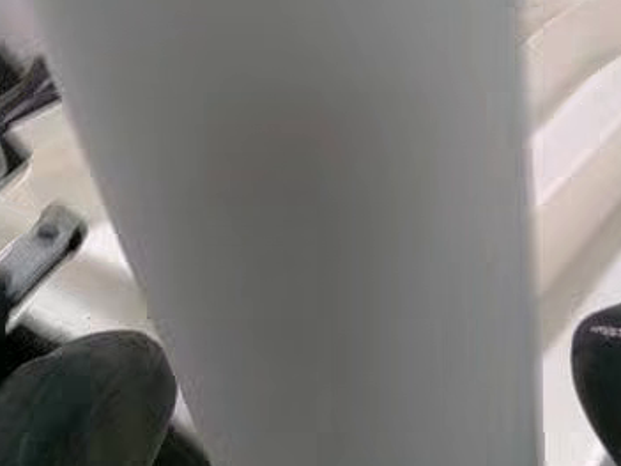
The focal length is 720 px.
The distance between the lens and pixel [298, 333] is 0.061 meters.
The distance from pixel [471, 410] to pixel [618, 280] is 0.190 meters.
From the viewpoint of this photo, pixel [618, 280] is 0.241 meters away.
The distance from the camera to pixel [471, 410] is 0.072 meters.
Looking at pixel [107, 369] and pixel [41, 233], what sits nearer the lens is pixel [107, 369].
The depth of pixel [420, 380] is 0.066 meters.
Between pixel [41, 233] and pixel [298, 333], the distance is 0.116 meters.
